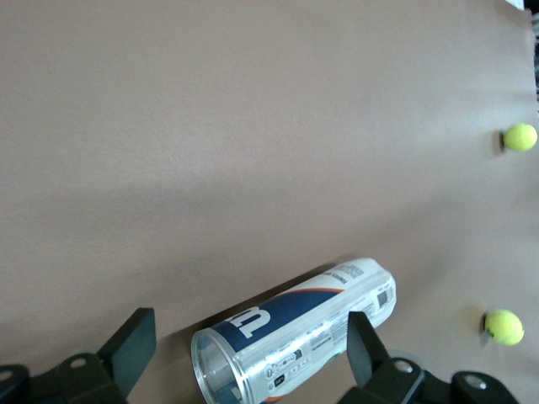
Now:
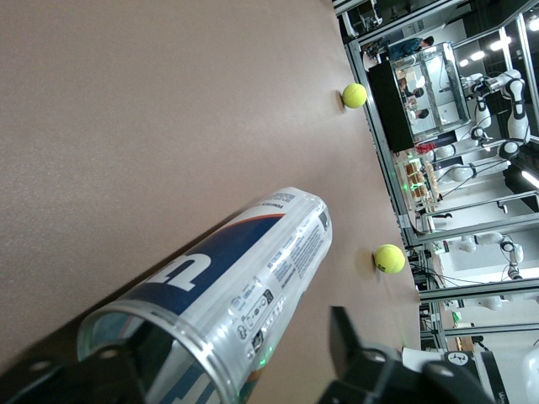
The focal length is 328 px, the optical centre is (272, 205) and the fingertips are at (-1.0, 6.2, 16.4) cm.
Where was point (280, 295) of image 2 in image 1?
[308, 354]
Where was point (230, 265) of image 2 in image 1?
[279, 327]
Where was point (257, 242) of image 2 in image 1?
[307, 312]
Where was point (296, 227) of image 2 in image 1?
[348, 304]
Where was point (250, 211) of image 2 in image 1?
[319, 280]
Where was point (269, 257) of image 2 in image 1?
[310, 326]
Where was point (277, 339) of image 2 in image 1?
[299, 382]
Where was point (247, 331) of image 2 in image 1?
[273, 373]
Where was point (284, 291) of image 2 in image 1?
[313, 353]
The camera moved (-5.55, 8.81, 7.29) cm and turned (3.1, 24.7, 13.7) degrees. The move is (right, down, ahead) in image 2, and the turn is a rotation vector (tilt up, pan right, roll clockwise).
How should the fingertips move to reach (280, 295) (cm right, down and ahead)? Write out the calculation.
Match in image 1: (308, 354)
Lens distortion: small
Without the rotation = (308, 354) rotated by (-3.1, -24.7, -13.7) degrees = (203, 384)
Shift in y = 384 - 295 = 89 px
Pixels from centre = 384 - 205 = 179 px
Depth = (focal length × move down - pixels from centre × move ahead) / shift = (328 × 8.81 - 179 × 7.29) / 89 = (2889.68 - 1304.91) / 89 = 1584.77 / 89 = 17.8 cm
Right of the camera = (x - centre x) × depth / focal length = (280 - 272) × 17.8 / 328 = 0.4 cm
Down from the camera = (y - centre y) × depth / focal length = (295 - 205) × 17.8 / 328 = 4.9 cm
From the fingertips = (right, down, depth) - fingertips = (0.4, 4.9, 17.8) - (-1.0, 6.2, 16.4) = (1.4, -1.3, 1.4) cm
Between the fingers? no
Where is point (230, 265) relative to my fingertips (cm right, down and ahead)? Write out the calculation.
Match in image 1: (279, 327)
Lens distortion: small
Without the rotation = (279, 327) rotated by (-3.1, -24.7, -13.7) degrees = (165, 369)
Shift in y = 369 - 265 = 104 px
Pixels from centre = 369 - 205 = 164 px
Depth = (focal length × move down - pixels from centre × move ahead) / shift = (328 × 8.81 - 164 × 7.29) / 104 = (2889.68 - 1195.56) / 104 = 1694.12 / 104 = 16.3 cm
Right of the camera = (x - centre x) × depth / focal length = (230 - 272) × 16.3 / 328 = -2.1 cm
Down from the camera = (y - centre y) × depth / focal length = (265 - 205) × 16.3 / 328 = 3.0 cm
From the fingertips = (right, down, depth) - fingertips = (-2.1, 3.0, 16.3) - (-1.0, 6.2, 16.4) = (-1.1, -3.2, -0.1) cm
Between the fingers? no
